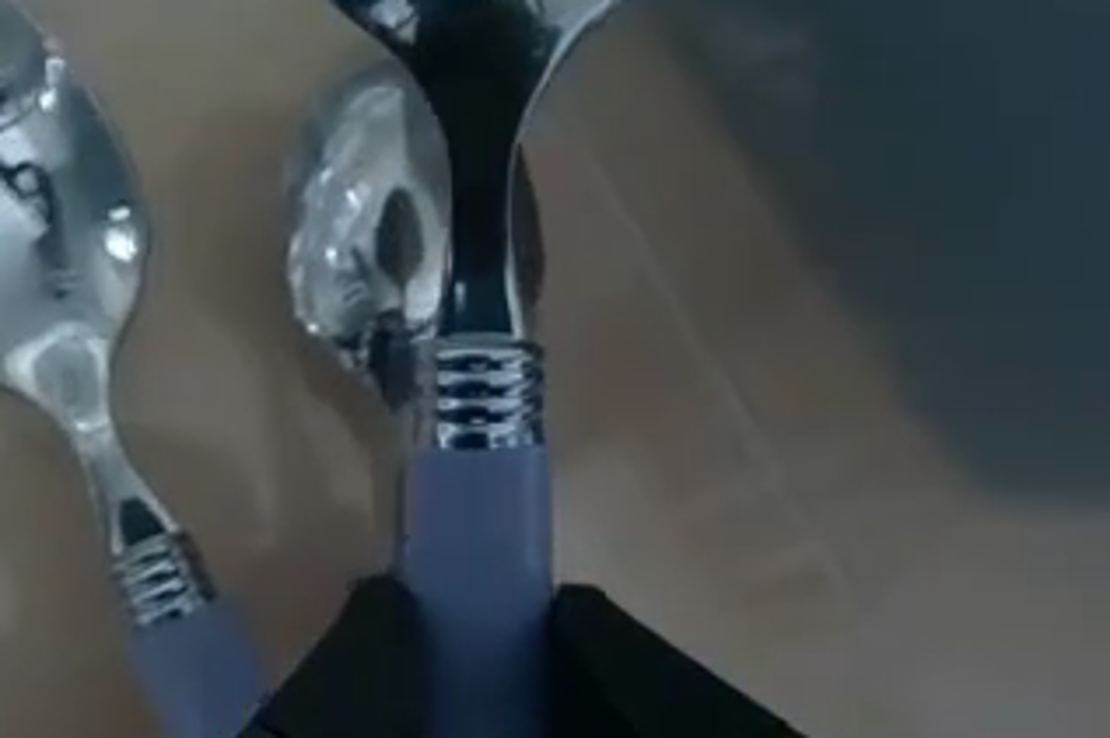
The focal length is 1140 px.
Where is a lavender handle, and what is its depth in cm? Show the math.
Pixel: (197, 666)
Edge pixels: (153, 706), (257, 664)
Size in the image = √((257 − 153)² + (706 − 664)²) = 112 px
Physical size ≈ 1.4 cm
Distance = focal length × physical size ÷ size in the image = 1140 × 1.4 ÷ 112 = 14.2 cm
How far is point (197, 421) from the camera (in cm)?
15.0
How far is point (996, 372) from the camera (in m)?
0.187
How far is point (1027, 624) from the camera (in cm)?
18.6
